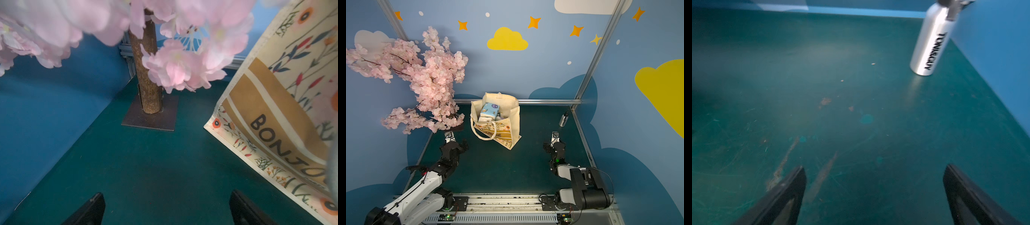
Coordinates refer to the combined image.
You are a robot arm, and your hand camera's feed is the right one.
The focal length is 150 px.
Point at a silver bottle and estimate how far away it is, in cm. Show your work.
Pixel: (930, 43)
Edge pixels: (926, 12), (954, 23)
Size in pixels = sqrt((954 - 926)**2 + (23 - 12)**2) = 30 px
Actual size ~ 4.8 cm
Distance from the camera = focal length * actual size / size in pixels = 150 * 4.8 / 30 = 24.0 cm
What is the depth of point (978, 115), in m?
0.25
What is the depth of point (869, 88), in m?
0.27
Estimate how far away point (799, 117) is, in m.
0.21
